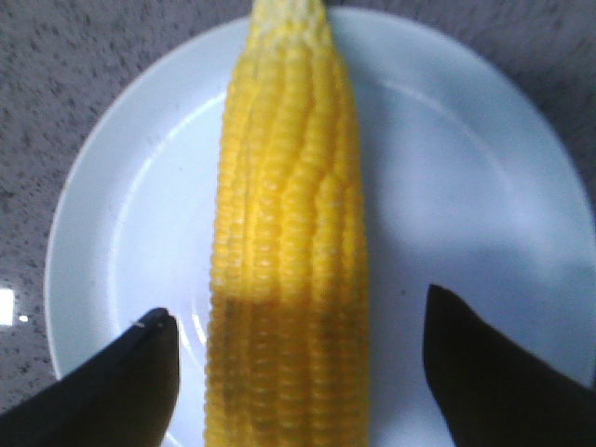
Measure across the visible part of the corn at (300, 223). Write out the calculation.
Physical size: about 4.2 cm
Edges: (215, 223), (363, 223)
Size in pixels = 363 - 215 = 148 px
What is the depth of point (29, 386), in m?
0.19
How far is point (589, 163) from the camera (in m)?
0.15
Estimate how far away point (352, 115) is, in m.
0.14
